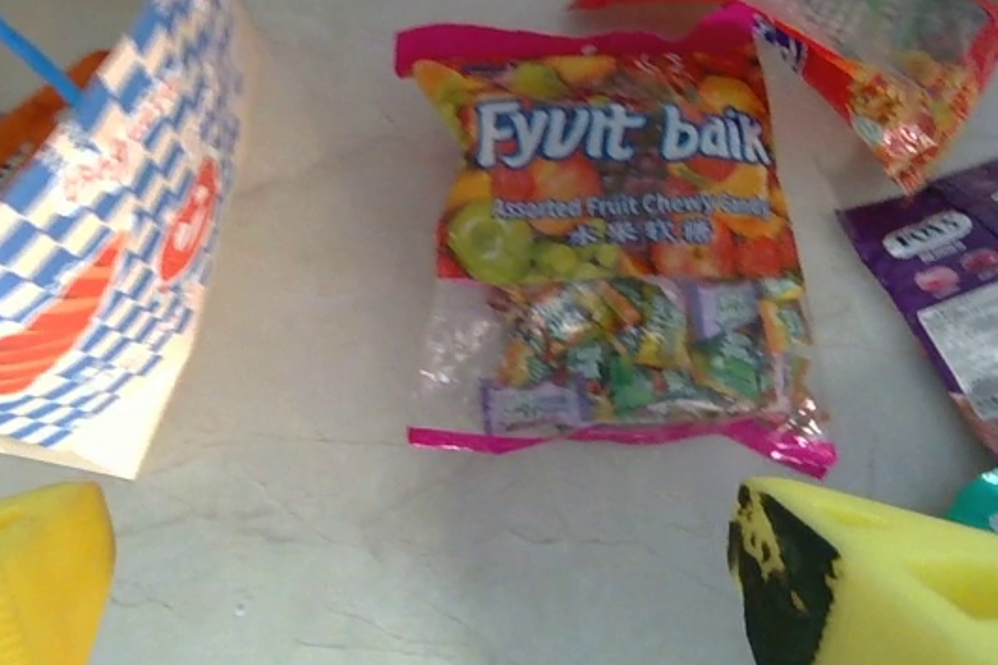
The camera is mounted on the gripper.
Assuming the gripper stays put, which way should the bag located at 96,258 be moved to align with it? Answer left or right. right
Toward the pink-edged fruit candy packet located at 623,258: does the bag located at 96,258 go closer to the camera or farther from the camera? farther
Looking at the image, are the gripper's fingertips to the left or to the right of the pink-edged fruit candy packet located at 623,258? left
